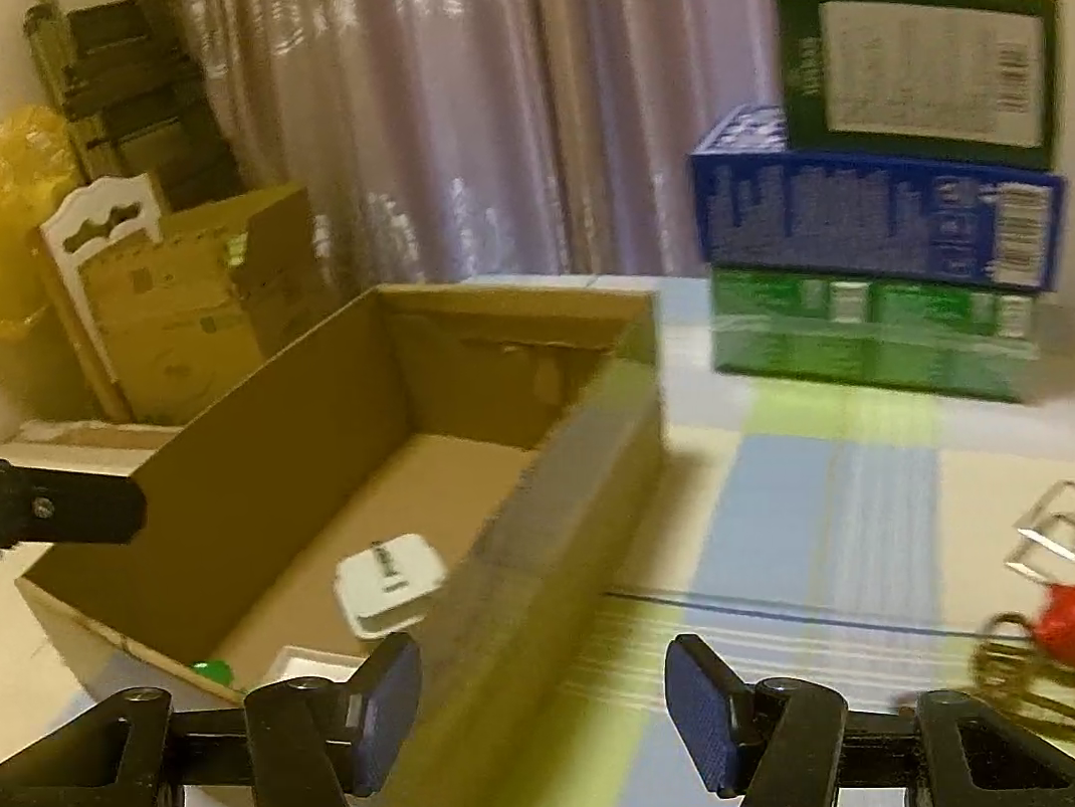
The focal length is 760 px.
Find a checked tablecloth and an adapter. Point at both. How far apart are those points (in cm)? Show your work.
Checked tablecloth: at (847, 499), depth ≈ 46.4 cm
Adapter: at (390, 585), depth ≈ 41.3 cm
Difference across the image ≈ 28.7 cm
Depth difference = 46.4 - 41.3 = 5.1 cm
Total distance = √(difference across the image² + depth difference²) = √(28.7² + 5.1²) = 29.1 cm
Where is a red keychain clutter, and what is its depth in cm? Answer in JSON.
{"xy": [1073, 630], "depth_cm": 30.2}
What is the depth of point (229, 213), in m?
1.284
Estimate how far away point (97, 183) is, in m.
1.305
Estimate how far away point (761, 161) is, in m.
0.492
